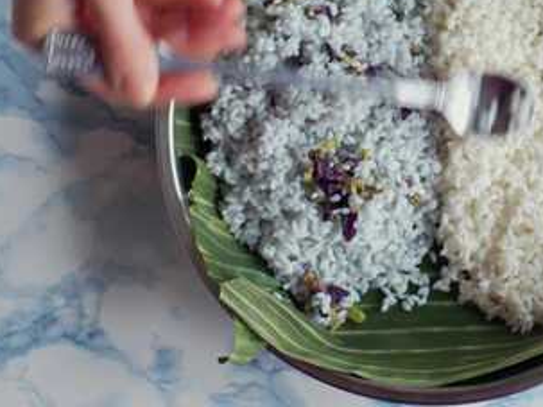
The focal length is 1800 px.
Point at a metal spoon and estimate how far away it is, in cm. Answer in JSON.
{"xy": [404, 92], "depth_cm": 72.3}
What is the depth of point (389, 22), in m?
0.766
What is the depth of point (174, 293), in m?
0.790
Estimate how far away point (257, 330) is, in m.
0.729
